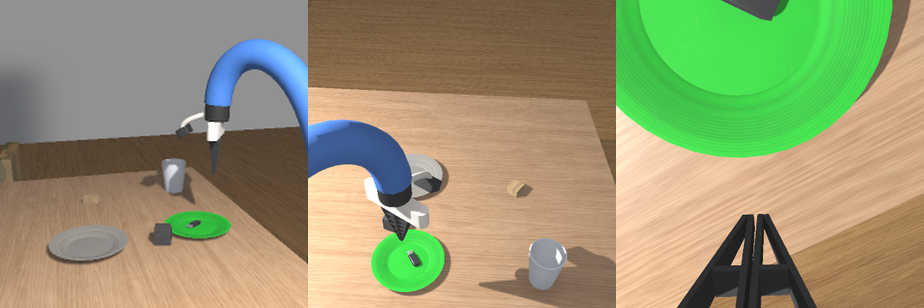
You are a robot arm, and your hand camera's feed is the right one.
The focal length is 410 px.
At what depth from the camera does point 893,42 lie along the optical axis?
24.5 centimetres

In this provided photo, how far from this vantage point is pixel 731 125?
0.868 ft

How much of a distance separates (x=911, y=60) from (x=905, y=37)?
0.048 feet

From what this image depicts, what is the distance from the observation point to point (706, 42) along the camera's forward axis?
0.247 meters

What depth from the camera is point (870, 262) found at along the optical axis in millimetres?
1179

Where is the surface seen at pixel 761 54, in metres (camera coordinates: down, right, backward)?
(-0.060, -0.005, -0.249)

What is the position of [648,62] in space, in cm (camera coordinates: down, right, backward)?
(-5.5, -7.3, -25.2)

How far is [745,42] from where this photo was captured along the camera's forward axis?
0.808 feet

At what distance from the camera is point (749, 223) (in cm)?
12.0

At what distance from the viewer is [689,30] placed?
0.802 feet

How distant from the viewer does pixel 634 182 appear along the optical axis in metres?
0.301

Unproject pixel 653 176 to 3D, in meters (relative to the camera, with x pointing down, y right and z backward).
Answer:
(0.016, -0.083, -0.299)

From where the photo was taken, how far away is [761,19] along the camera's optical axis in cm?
23.9

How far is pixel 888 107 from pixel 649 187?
177mm
